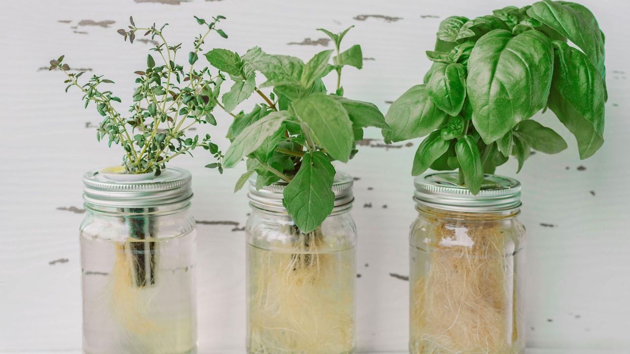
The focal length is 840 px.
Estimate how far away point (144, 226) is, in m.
0.67
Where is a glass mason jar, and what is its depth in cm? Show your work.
Pixel: (138, 264)
Edges: (135, 176), (141, 352)
Span in pixels = √((141 − 135)² + (352 − 176)²) = 176 px
Physical span ≈ 14.3 cm
Depth = focal length × physical span / span in pixels = 840 × 14.3 / 176 = 68.2 cm
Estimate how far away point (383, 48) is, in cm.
74.9
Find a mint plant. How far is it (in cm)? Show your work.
Pixel: (294, 123)
Edges: (277, 55), (319, 225)
Span in pixels = √((319 − 277)² + (225 − 55)²) = 175 px
Physical span ≈ 12.8 cm
Depth = focal length × physical span / span in pixels = 840 × 12.8 / 175 = 61.4 cm
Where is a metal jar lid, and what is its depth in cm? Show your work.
Pixel: (462, 197)
Edges: (416, 191), (519, 196)
Span in pixels = √((519 − 416)² + (196 − 191)²) = 103 px
Physical span ≈ 8.2 cm
Depth = focal length × physical span / span in pixels = 840 × 8.2 / 103 = 66.9 cm
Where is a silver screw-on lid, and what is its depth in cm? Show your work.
Pixel: (137, 189)
Edges: (83, 191), (190, 188)
Span in pixels = √((190 − 83)² + (191 − 188)²) = 107 px
Physical span ≈ 8.4 cm
Depth = focal length × physical span / span in pixels = 840 × 8.4 / 107 = 65.9 cm
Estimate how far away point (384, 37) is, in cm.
74.7
